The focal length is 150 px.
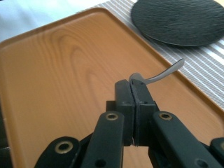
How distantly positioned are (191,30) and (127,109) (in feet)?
0.997

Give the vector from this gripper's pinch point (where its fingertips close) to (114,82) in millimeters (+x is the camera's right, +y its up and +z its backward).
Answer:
(-7, 8, -143)

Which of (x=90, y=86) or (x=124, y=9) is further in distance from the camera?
(x=124, y=9)

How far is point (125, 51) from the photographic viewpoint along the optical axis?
0.294m

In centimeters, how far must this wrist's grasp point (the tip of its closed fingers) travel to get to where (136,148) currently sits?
11.5

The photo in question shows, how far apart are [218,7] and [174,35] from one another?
0.145 m

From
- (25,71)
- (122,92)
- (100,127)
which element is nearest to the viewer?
(100,127)

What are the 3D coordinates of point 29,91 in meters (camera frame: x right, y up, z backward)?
(-0.139, -0.012, -0.256)

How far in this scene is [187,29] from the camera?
313 mm

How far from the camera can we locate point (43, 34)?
340mm

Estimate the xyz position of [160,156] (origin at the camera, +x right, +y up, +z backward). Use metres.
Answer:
(0.021, -0.032, -0.066)

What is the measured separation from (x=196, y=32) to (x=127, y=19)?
157mm

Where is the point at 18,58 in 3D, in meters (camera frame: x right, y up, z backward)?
(-0.184, 0.050, -0.302)

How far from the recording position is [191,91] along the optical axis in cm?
23.3

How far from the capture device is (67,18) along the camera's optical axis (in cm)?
35.8

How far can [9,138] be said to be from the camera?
202 mm

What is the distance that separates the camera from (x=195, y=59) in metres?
0.274

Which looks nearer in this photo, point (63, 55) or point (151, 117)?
point (151, 117)

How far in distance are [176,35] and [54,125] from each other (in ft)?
0.910

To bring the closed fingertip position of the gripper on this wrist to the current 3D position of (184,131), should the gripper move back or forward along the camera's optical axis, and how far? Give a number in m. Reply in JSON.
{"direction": "back", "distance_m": 0.051}

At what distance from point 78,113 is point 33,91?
0.091m

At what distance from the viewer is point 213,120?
0.682 feet

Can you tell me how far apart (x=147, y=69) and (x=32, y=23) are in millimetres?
305

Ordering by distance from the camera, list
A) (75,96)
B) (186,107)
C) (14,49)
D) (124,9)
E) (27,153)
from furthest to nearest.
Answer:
(124,9) → (14,49) → (75,96) → (186,107) → (27,153)

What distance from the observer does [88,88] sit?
0.252m

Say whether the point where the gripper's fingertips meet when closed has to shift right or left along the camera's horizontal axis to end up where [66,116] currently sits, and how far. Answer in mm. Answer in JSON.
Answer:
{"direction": "left", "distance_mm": 78}

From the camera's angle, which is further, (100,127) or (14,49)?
(14,49)
